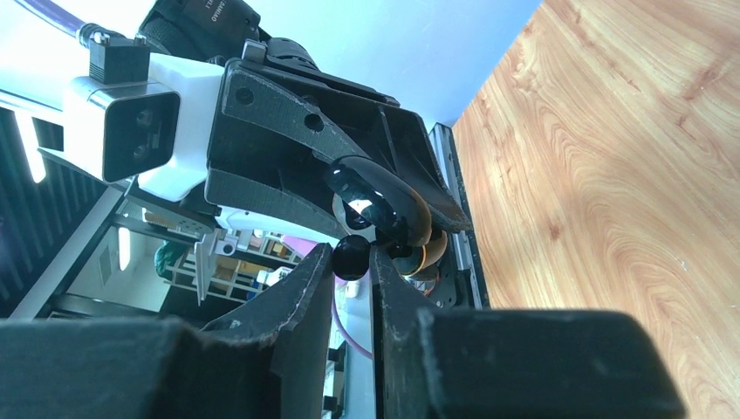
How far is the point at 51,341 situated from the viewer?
1.27 inches

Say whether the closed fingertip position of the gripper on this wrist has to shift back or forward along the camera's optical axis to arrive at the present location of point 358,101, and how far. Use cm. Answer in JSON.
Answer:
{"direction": "forward", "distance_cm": 4.4}

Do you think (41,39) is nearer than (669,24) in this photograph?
No

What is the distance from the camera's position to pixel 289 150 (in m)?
0.199

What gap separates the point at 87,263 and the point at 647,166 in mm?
4628

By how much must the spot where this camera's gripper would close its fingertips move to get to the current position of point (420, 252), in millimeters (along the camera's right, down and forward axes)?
(28, 0, 4)

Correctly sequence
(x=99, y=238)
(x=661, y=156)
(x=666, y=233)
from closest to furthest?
(x=666, y=233) < (x=661, y=156) < (x=99, y=238)

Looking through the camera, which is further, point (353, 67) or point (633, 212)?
point (353, 67)

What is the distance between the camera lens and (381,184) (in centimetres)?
14.4

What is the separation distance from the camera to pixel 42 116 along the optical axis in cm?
78.7

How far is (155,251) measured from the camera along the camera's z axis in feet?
13.560

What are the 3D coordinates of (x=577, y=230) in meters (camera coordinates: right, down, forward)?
(0.204, 0.022, 0.359)

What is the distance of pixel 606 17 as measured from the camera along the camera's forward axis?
16.11 inches

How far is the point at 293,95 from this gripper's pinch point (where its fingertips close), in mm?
75

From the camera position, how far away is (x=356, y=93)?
20.6 cm

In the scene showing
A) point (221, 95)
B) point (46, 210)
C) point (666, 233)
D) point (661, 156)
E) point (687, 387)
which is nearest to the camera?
point (221, 95)

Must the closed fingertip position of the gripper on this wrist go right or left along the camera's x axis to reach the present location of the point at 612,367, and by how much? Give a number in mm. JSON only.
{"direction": "right", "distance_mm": 26}

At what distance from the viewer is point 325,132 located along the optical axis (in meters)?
0.168

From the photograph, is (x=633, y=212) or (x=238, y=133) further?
(x=633, y=212)

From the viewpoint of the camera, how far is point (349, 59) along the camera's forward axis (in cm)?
68.4

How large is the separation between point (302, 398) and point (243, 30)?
22.8 cm

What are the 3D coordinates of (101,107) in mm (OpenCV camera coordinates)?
(-107, -40, 150)

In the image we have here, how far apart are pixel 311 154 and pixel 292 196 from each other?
0.028 meters

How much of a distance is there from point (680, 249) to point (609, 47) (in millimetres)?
236

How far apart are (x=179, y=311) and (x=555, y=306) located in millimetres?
4307

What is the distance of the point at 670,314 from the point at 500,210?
239 mm

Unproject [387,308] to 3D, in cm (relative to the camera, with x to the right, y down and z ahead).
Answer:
(0.5, 2.2, 8.1)
